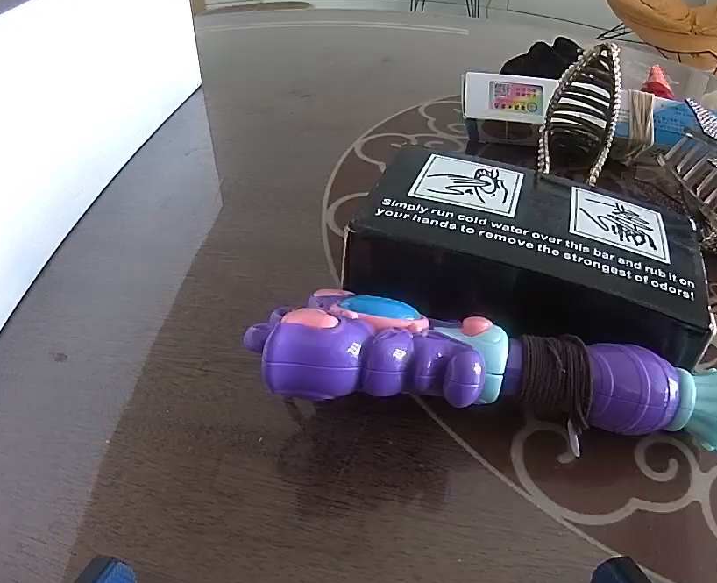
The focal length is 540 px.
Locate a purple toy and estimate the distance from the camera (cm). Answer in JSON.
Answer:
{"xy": [461, 371], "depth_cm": 12.6}

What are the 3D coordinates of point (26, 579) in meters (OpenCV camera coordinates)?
(-0.096, 0.076, 0.116)

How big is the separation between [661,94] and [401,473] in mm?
305

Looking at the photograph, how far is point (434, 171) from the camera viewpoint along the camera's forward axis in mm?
184

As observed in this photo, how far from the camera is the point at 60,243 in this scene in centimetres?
23.2

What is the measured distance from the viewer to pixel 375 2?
8.375 feet

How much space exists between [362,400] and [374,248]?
4.6 cm

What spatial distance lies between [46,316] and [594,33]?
9.584 feet

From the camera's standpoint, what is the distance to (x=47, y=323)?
0.19m

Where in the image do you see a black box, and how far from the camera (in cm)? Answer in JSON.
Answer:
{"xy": [531, 248], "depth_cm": 15.2}

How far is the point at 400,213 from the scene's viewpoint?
0.536 feet

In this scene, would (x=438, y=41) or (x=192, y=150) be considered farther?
(x=438, y=41)

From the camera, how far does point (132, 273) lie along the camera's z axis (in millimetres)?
211

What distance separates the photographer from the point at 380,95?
1.126 ft

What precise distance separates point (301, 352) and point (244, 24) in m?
0.51

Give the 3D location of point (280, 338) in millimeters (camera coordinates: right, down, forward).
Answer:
(-18, 11, 126)

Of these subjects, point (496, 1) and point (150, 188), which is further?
point (496, 1)

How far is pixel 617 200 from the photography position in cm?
17.8

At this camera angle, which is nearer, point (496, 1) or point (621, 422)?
point (621, 422)
